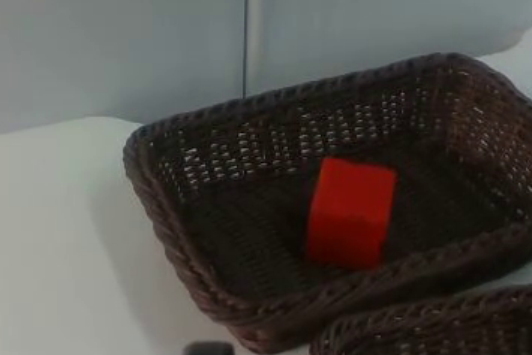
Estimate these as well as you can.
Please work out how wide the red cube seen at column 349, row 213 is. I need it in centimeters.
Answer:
Approximately 4.8 centimeters.
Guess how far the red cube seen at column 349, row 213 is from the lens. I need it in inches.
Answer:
Approximately 22.2 inches.
